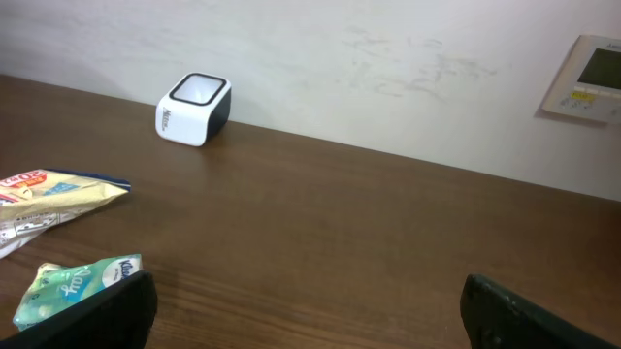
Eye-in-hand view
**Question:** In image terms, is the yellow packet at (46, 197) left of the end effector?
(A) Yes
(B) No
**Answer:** A

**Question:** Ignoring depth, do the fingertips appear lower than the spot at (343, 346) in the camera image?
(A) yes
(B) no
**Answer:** B

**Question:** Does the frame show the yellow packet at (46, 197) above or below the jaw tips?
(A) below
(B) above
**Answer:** B

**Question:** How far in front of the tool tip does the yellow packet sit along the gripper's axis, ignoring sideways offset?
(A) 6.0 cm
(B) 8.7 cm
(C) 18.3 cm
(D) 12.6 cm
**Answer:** C

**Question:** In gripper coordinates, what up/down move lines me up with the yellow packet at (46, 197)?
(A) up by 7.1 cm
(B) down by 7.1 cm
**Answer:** B

